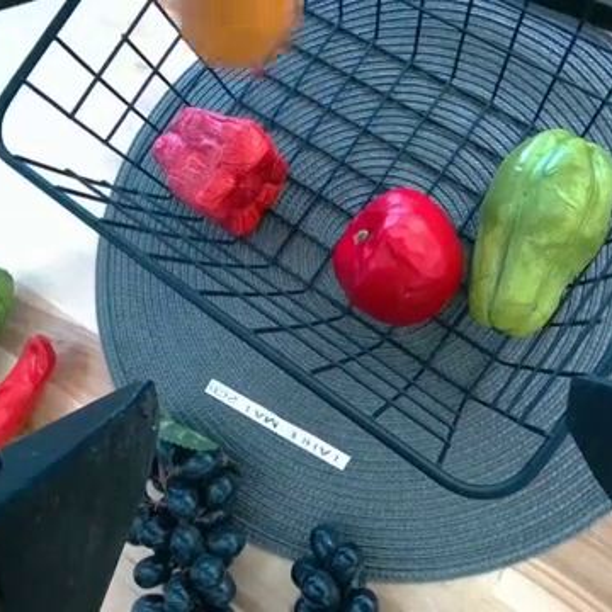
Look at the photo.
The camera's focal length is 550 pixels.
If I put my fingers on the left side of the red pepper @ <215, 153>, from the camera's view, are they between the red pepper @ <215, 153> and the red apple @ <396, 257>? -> no
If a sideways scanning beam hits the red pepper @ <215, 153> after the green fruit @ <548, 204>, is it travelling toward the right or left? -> left
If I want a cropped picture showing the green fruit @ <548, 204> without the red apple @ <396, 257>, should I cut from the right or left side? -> left
